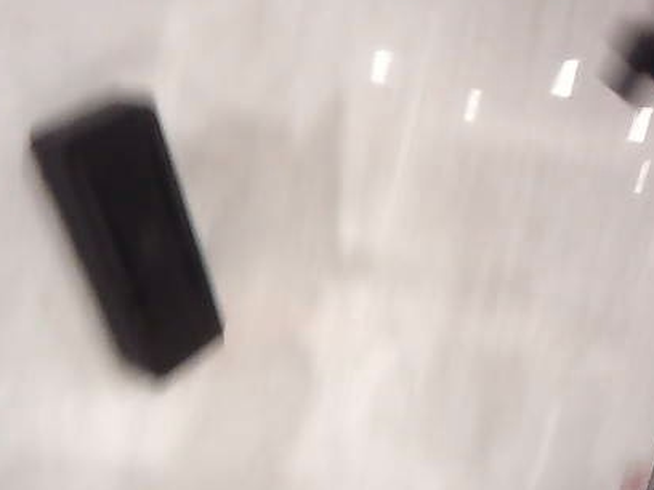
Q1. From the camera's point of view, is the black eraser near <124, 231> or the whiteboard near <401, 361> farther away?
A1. whiteboard

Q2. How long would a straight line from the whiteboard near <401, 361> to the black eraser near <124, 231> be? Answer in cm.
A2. 27.3

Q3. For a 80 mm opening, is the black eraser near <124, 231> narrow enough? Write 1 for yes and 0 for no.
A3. 1

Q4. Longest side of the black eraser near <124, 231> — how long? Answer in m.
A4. 0.126

